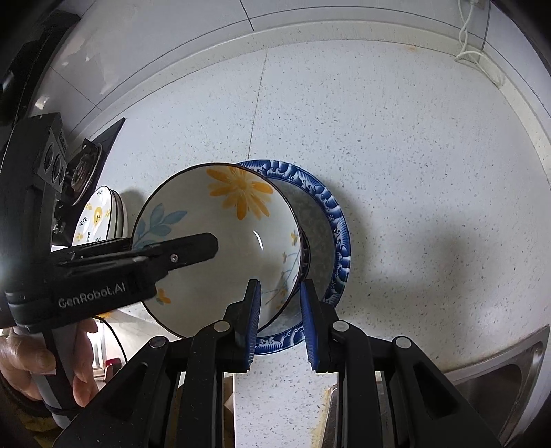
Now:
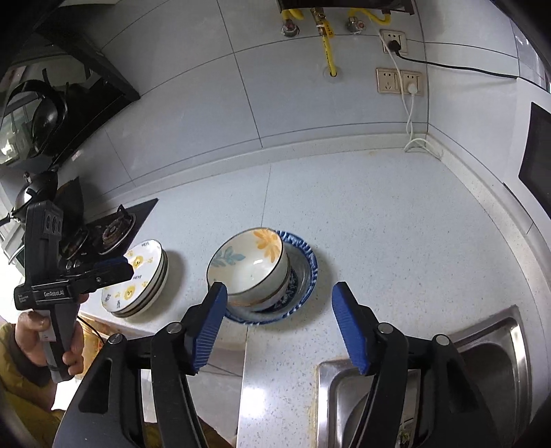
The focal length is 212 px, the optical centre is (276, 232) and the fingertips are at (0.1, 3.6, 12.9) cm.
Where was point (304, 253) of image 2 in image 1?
[319, 202]
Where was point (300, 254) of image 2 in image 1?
[313, 204]
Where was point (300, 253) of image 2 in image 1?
[313, 202]
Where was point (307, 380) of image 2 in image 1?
[314, 402]
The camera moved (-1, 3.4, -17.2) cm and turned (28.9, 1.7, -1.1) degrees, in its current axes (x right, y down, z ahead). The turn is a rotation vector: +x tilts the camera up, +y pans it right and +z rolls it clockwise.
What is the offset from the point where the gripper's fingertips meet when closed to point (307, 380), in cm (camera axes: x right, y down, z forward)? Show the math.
Same point in image 1: (314, 402)
Lens distortion: too large to triangulate
Depth by eye ≈ 23.5 cm
Right of the camera ≈ 4.2 cm
Down from the camera ≈ 20.0 cm
From the fingertips = (right, down, depth) − fingertips = (4.2, 20.0, 23.5) − (0.1, 3.6, 12.9) = (4.1, 16.4, 10.6) cm
Between the fingers? no
